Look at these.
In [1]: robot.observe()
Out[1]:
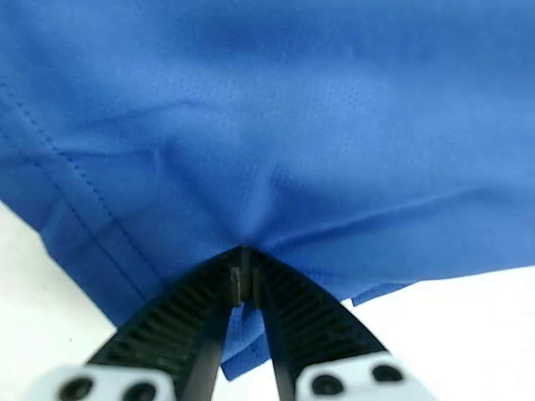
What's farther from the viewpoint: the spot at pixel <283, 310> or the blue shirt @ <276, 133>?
blue shirt @ <276, 133>
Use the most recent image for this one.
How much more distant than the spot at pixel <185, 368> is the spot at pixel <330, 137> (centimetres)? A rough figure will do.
4
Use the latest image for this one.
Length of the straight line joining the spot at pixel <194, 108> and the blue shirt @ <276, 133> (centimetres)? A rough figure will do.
3
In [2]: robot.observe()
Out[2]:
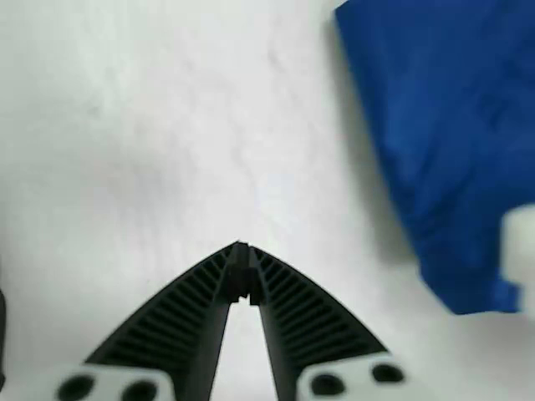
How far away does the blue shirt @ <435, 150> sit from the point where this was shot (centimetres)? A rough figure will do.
16
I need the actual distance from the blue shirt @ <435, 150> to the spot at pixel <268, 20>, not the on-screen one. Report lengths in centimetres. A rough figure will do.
9
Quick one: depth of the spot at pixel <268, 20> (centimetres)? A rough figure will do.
17
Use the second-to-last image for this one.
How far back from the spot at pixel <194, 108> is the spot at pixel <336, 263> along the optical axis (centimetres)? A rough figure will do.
2
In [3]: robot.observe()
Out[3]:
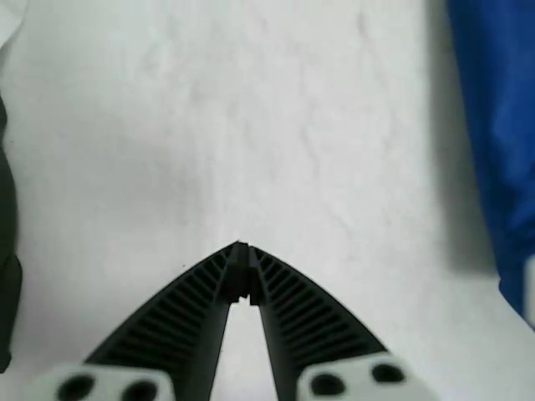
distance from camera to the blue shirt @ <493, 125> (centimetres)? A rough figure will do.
14
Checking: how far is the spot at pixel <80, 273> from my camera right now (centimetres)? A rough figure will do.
18
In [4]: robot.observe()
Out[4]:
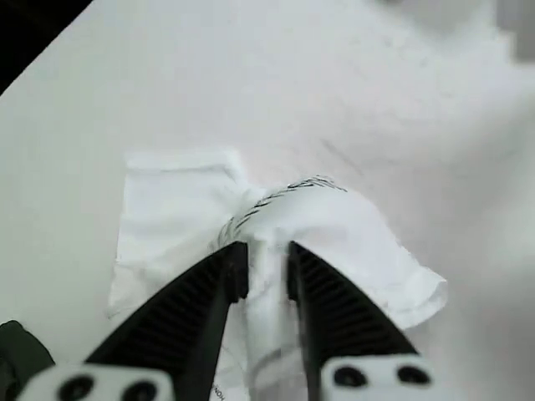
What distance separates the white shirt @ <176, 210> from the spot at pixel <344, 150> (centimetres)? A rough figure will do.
16
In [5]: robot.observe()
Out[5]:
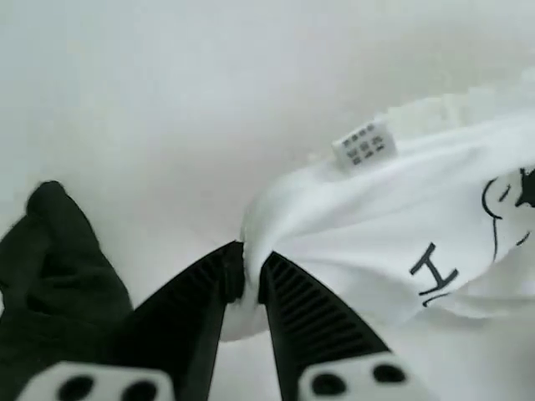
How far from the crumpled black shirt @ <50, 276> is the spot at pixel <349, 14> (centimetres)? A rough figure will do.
31
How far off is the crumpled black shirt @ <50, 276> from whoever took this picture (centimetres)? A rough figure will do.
31
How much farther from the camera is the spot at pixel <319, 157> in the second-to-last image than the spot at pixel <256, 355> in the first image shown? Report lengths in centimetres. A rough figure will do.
18
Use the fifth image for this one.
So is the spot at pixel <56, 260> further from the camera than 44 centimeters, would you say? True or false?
false
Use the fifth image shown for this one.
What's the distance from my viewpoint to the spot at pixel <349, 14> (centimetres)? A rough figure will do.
27
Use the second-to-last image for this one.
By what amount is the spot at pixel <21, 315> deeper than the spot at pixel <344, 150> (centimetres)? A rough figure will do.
6
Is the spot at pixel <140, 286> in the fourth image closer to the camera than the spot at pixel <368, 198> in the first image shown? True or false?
false
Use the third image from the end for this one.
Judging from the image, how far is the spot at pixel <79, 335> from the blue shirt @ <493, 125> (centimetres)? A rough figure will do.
21
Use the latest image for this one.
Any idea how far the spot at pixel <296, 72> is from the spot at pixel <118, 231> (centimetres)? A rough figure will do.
20
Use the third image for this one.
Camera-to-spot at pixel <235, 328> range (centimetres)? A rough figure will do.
18
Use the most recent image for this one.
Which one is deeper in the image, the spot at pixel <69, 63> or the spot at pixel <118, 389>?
spot at pixel <69, 63>
